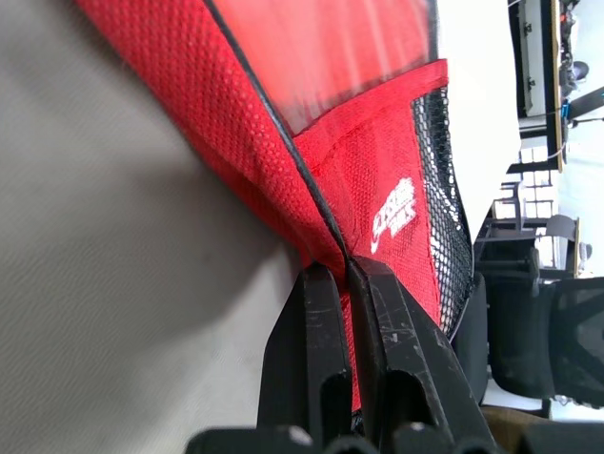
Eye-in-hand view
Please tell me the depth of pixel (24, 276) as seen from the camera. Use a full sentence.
From where the picture was taken, pixel (24, 276) is about 6.5 cm away.
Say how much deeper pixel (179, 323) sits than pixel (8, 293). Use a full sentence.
Seen from the camera, pixel (179, 323) lies further off than pixel (8, 293) by about 2.7 cm.
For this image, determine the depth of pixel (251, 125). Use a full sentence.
The z-distance from the camera to pixel (251, 125) is 7.1 cm.
